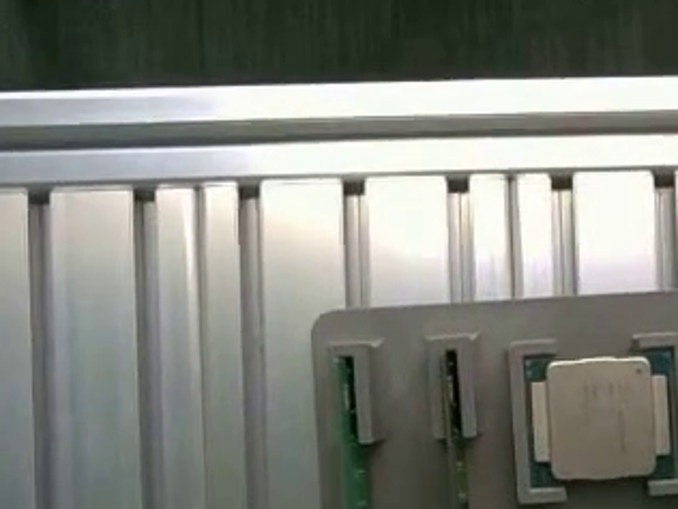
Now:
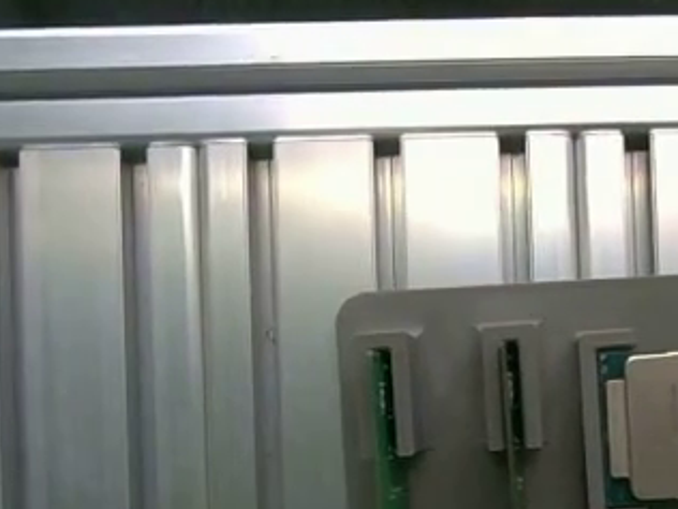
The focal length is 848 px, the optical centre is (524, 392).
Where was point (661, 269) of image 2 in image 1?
[581, 289]
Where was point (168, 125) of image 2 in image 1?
[173, 171]
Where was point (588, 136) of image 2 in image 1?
[521, 178]
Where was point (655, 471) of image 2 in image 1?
[570, 456]
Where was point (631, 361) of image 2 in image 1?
[552, 367]
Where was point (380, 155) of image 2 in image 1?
[349, 194]
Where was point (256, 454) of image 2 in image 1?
[245, 443]
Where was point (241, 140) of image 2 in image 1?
[233, 183]
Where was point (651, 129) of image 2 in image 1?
[573, 173]
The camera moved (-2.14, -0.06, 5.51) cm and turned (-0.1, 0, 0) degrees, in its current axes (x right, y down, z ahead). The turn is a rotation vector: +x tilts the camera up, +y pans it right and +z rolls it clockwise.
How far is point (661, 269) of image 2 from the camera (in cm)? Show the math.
Match in image 1: (581, 289)
Lens distortion: small
Corrected for the turn = (581, 289) rotated by (0.1, 0, 0) degrees = (581, 287)
Shift in x = 581 - 661 = -80 px
Pixels from centre = 581 - 524 = 57 px
Depth = (focal length · move right - pixels from centre · move ahead) / shift = (848 · (-2.14) - 57 · 5.51) / (-80) = (-1814.72 - 314.07) / (-80) = -2128.79 / (-80) = 26.6 cm
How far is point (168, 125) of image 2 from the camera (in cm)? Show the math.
Match in image 1: (173, 171)
Lens distortion: small
Corrected for the turn = (173, 171) rotated by (0.1, 0, 0) degrees = (173, 169)
Shift in y = 169 - 125 = 44 px
Pixels from centre = 169 - 392 = -223 px
Depth = (focal length · move down - pixels from centre · move ahead) / shift = (848 · (-0.06) - (-223) · 5.51) / 44 = (-50.88 - (-1228.73)) / 44 = 1177.85 / 44 = 26.8 cm
